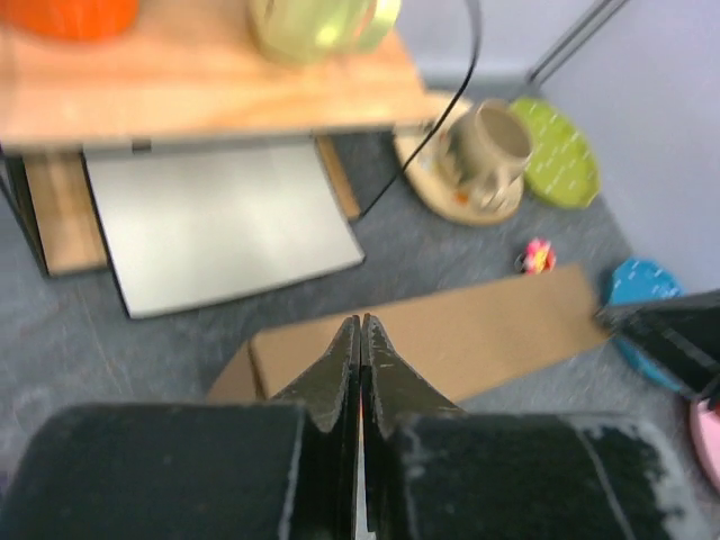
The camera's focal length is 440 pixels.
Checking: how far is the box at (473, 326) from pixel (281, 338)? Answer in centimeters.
around 11.8 cm
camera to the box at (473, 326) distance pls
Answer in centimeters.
around 26.7 cm
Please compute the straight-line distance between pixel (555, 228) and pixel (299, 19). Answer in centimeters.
around 49.4 cm
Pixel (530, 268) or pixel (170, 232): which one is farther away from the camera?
pixel (530, 268)
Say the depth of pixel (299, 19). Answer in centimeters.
around 27.5 cm
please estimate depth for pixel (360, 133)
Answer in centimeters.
around 54.8 cm
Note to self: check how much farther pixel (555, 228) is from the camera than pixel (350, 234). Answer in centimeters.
around 20.3 cm
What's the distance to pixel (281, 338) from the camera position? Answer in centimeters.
around 21.2 cm
